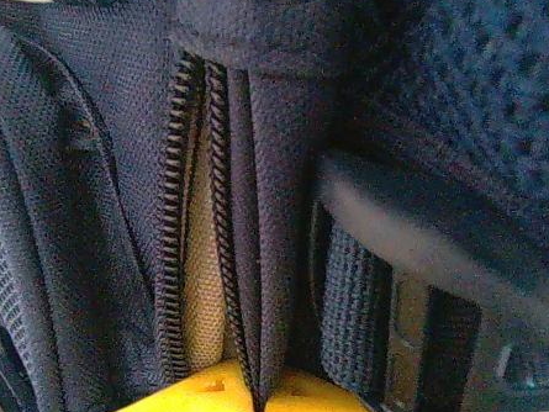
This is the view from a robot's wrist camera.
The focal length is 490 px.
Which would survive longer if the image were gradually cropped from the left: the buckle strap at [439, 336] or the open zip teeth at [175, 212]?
the buckle strap
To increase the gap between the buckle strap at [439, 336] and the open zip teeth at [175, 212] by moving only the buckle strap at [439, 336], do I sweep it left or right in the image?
right
